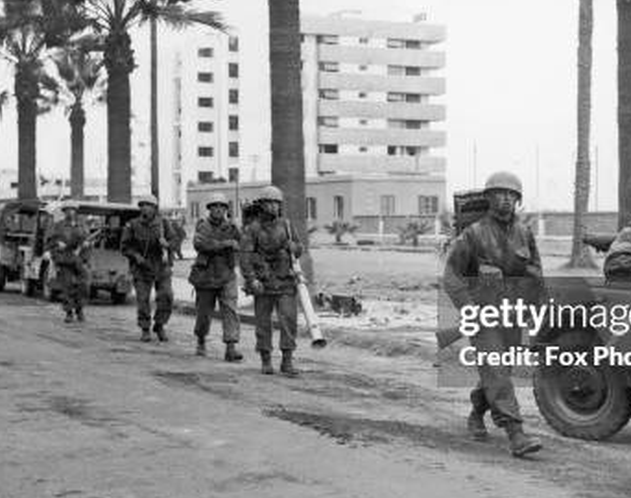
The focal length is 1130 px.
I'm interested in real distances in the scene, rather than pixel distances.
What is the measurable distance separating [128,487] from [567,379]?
11.5 feet

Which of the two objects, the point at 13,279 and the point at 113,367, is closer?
the point at 113,367

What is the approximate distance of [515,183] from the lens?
738 cm

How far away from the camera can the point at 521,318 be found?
7746mm

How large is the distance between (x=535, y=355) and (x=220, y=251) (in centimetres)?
526

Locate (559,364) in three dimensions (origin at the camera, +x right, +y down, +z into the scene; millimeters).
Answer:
(1786, 841, 8257)

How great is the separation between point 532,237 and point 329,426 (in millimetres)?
2063

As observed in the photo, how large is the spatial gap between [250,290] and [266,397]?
1.93 meters

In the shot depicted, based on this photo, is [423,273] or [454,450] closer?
[454,450]

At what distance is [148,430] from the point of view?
26.5 feet

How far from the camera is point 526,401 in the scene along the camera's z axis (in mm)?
10235

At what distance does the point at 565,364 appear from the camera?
26.9 feet

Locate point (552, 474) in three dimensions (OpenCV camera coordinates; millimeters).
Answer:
(1440, 1369, 6901)

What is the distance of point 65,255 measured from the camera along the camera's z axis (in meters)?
17.6

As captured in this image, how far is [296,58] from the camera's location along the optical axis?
727 inches

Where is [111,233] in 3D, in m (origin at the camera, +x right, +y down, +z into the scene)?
(-3.89, -0.30, 21.59)

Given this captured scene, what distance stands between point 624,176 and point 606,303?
10.9 feet

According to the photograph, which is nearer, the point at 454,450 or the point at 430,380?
the point at 454,450

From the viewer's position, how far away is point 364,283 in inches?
1064

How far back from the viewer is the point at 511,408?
744 centimetres

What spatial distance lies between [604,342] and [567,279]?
577 mm

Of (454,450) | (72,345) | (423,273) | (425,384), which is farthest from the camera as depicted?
(423,273)

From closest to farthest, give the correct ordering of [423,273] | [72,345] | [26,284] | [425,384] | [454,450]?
[454,450]
[425,384]
[72,345]
[26,284]
[423,273]
